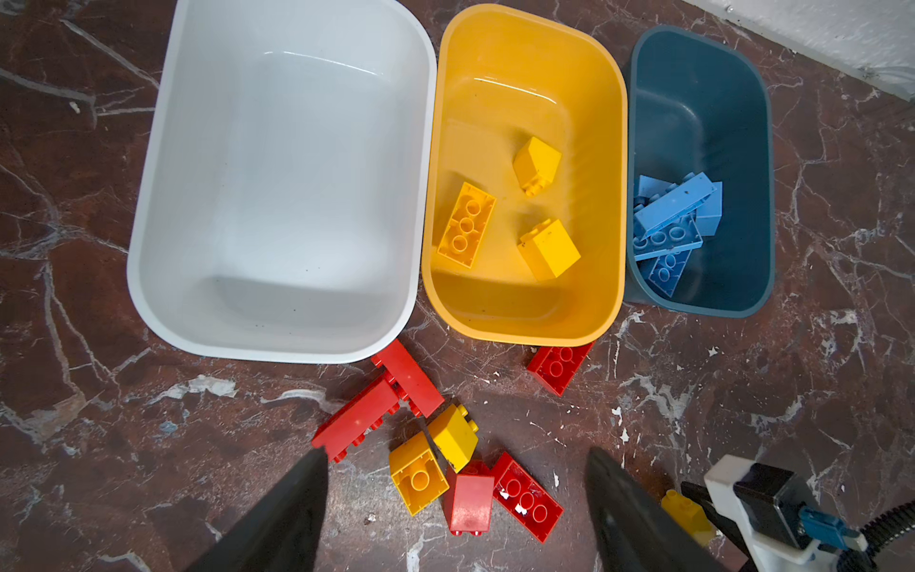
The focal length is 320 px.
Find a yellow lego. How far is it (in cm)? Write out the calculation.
Position in the image: (548, 249)
Opposite edges: (527, 263), (570, 237)
Apparent size = √((570 - 527)² + (263 - 237)²) = 50 px
True size ≈ 4.3 cm
Depth = focal length × true size / apparent size = 320 × 4.3 / 50 = 27.5 cm
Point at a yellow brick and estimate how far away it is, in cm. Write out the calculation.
Position in the image: (417, 477)
Opposite edges: (394, 485), (437, 464)
Apparent size = √((437 - 394)² + (485 - 464)²) = 48 px
True size ≈ 3.3 cm
Depth = focal length × true size / apparent size = 320 × 3.3 / 48 = 22.0 cm
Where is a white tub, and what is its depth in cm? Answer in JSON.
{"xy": [278, 237], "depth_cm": 25.7}
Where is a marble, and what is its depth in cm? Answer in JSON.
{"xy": [150, 437], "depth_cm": 22.8}
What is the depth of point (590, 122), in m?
0.306
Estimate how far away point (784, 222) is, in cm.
40.3
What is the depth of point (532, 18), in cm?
25.9
